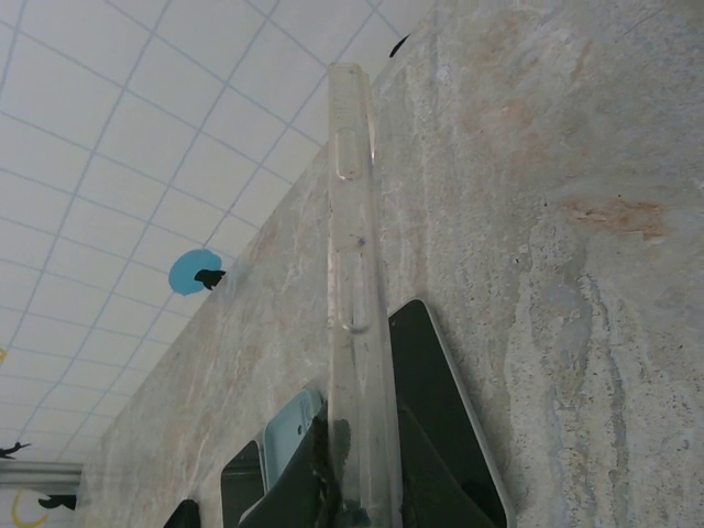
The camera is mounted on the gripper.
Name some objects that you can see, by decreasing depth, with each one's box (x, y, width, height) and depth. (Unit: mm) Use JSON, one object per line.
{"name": "dark green object", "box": [221, 441, 43, 86], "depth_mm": 366}
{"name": "light blue plastic case", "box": [263, 389, 59, 103], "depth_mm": 359}
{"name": "black smartphone", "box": [389, 299, 126, 229], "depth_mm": 255}

